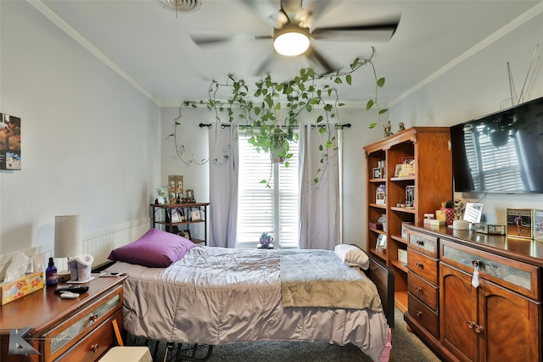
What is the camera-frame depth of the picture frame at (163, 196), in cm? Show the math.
Opposite edges: (162, 186), (162, 204)
Real size parallel to the image plane ≈ 23.9 cm
Apparent size = 204 - 186 = 18 px
Focal length ≈ 260 px
Distance = focal length × real size / apparent size = 260 × 23.9 / 18 = 345.2 cm
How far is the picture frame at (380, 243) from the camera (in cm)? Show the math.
Opposite edges: (383, 234), (380, 253)
Real size parallel to the image plane ≈ 26.5 cm
Apparent size = √((383 - 380)² + (253 - 234)²) = 19 px
Distance = focal length × real size / apparent size = 260 × 26.5 / 19 = 362.6 cm
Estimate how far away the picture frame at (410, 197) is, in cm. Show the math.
Opposite edges: (410, 185), (409, 207)
Real size parallel to the image plane ≈ 25.2 cm
Apparent size = √((410 - 409)² + (207 - 185)²) = 22 px
Distance = focal length × real size / apparent size = 260 × 25.2 / 22 = 297.8 cm
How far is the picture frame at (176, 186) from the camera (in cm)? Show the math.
Opposite edges: (175, 175), (175, 195)
Real size parallel to the image plane ≈ 29.4 cm
Apparent size = 195 - 175 = 20 px
Distance = focal length × real size / apparent size = 260 × 29.4 / 20 = 382.2 cm
